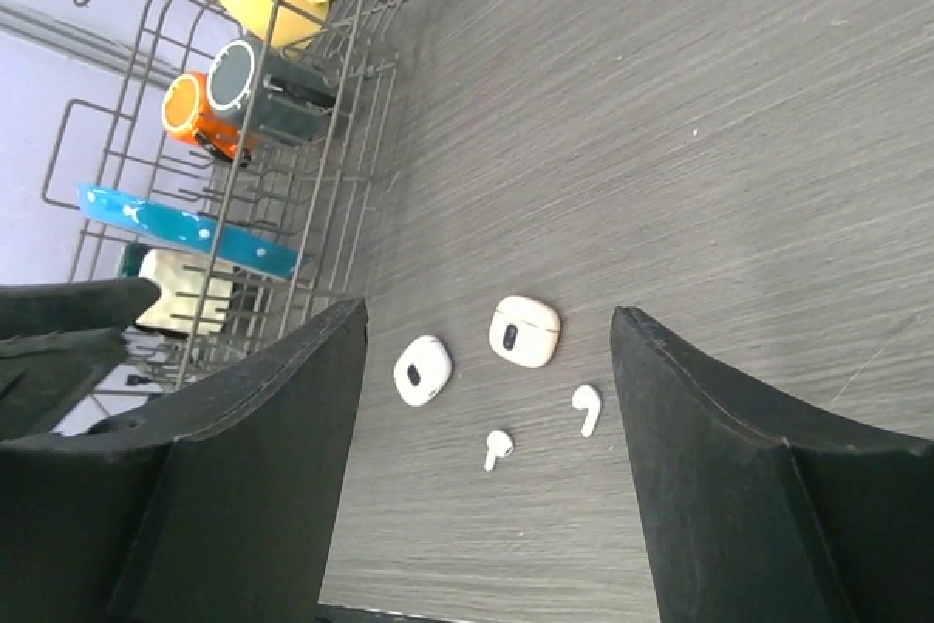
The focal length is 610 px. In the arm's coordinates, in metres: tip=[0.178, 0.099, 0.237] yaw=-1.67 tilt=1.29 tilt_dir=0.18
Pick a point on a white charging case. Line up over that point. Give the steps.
White charging case: at (424, 367)
Going straight down, the gripper lands at: (798, 385)
Gap right in the picture ≈ -0.262 m
Gap up in the picture ≈ 0.026 m
Picture right, in the arm's axes = (cos(yaw), sin(yaw)) = (cos(-1.67), sin(-1.67)) = (-0.099, -0.995)
Picture up, in the arm's axes = (-sin(yaw), cos(yaw)) = (0.995, -0.099)
Move = gap right × picture right + gap up × picture up = -0.262 × (-0.099, -0.995) + 0.026 × (0.995, -0.099) = (0.052, 0.258) m
Goal = tip + move = (0.178, 0.099) + (0.052, 0.258) = (0.230, 0.357) m
Length of the move = √(0.052² + 0.258²) = 0.263 m
Lined up before the move (within 0.02 m)? 0.263 ≥ 0.02, so no
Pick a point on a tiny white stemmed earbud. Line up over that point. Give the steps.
Tiny white stemmed earbud: at (585, 398)
Going straight down, the gripper lands at: (798, 385)
Gap right in the picture ≈ -0.124 m
Gap up in the picture ≈ -0.001 m
Picture right, in the arm's axes = (cos(yaw), sin(yaw)) = (cos(-1.67), sin(-1.67)) = (-0.099, -0.995)
Picture up, in the arm's axes = (-sin(yaw), cos(yaw)) = (0.995, -0.099)
Move = gap right × picture right + gap up × picture up = -0.124 × (-0.099, -0.995) + (-0.001) × (0.995, -0.099) = (0.011, 0.123) m
Goal = tip + move = (0.178, 0.099) + (0.011, 0.123) = (0.189, 0.222) m
Length of the move = √(0.011² + 0.123²) = 0.123 m
Lined up before the move (within 0.02 m)? 0.123 ≥ 0.02, so no
